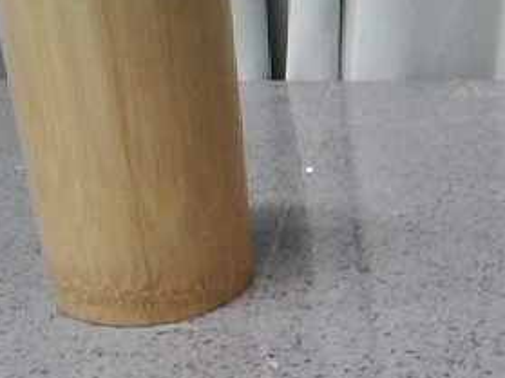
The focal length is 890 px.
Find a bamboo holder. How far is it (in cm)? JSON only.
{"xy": [114, 22], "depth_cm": 28.5}
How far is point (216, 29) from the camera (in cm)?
31.3
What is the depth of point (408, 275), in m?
0.37
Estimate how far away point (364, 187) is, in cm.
46.4
